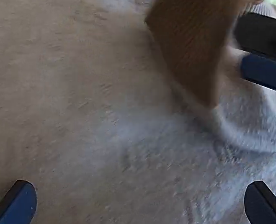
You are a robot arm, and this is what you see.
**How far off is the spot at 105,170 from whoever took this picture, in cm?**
13.3 centimetres

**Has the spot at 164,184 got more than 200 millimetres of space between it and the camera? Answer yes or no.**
no

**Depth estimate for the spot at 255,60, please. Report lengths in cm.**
15.2 centimetres

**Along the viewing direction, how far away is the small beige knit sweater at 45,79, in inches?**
5.2 inches

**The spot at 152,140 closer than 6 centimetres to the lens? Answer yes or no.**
no

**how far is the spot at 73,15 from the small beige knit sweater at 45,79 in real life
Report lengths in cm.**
5.9 centimetres

